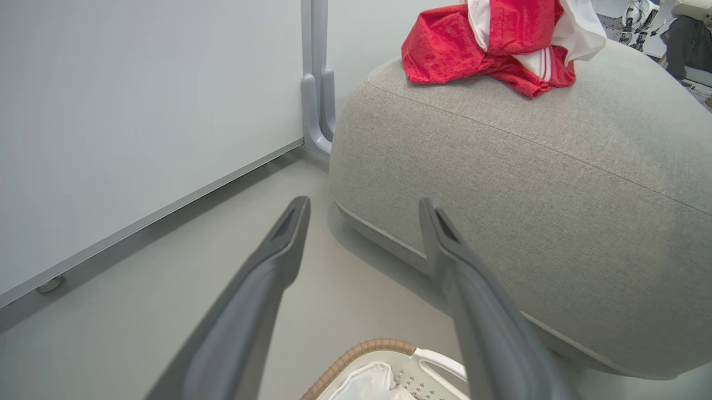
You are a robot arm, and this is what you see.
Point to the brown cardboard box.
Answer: no brown cardboard box in this image
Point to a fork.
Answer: fork not found
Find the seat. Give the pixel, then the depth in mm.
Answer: x=528, y=183, 289mm
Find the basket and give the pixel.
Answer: x=367, y=350
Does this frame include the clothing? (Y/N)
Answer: Y
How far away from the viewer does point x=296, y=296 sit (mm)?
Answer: 466
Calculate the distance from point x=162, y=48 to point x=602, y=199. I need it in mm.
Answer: 582
